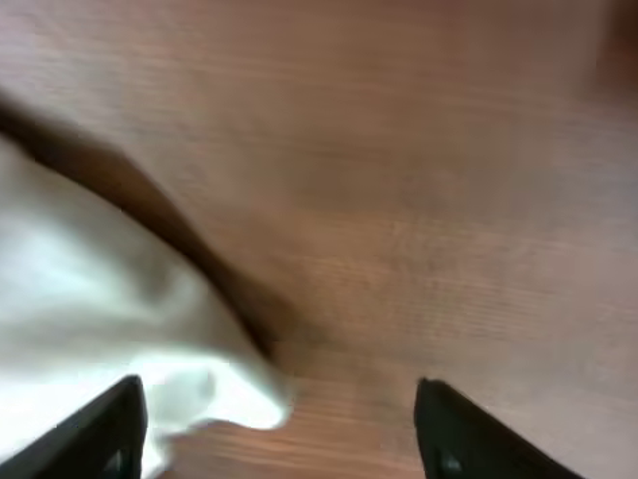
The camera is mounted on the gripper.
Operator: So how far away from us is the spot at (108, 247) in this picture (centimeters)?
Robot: 13.3 centimeters
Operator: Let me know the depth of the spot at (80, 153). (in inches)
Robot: 5.3 inches
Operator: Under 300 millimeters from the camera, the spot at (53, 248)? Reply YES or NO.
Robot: YES
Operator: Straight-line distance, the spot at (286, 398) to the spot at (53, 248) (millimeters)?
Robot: 91 millimeters
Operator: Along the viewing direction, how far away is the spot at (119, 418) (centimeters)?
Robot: 7.6 centimeters
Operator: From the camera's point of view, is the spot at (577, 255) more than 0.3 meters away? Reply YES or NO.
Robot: NO
